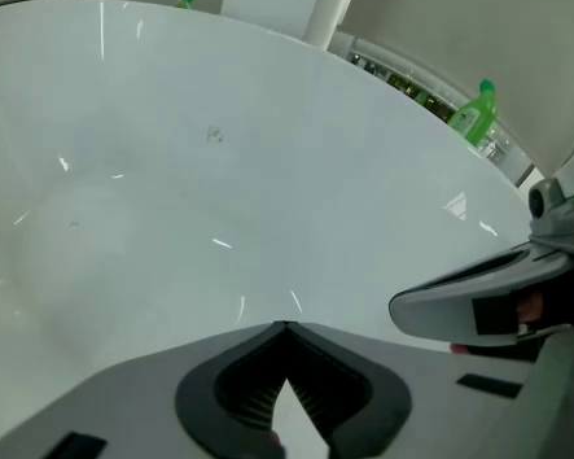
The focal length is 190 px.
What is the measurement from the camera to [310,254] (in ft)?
1.244

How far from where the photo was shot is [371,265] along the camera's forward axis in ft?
1.114

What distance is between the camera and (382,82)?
0.224m

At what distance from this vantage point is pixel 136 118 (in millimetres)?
368

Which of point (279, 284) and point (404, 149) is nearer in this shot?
point (404, 149)

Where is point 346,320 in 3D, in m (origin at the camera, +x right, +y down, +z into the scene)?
(0.119, 0.181, 0.359)

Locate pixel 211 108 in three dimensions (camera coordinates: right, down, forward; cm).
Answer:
(-14.2, -23.1, 32.2)

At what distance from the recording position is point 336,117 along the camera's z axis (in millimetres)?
266

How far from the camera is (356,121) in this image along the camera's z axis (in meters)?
0.258

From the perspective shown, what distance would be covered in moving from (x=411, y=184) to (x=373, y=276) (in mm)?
176

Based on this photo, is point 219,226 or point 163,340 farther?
point 219,226

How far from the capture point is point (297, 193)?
34.4 cm

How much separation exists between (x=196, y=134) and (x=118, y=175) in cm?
27.4

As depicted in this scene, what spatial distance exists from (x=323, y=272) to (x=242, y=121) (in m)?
0.321

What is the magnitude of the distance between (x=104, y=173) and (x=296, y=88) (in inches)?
20.72

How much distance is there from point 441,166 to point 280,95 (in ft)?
0.872

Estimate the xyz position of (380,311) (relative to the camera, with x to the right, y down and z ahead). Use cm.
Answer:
(18.4, 16.2, 34.9)

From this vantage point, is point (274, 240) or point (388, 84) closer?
point (388, 84)

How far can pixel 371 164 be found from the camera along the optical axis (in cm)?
27.6

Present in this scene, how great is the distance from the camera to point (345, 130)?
0.885 feet

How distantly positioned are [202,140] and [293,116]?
0.193 m
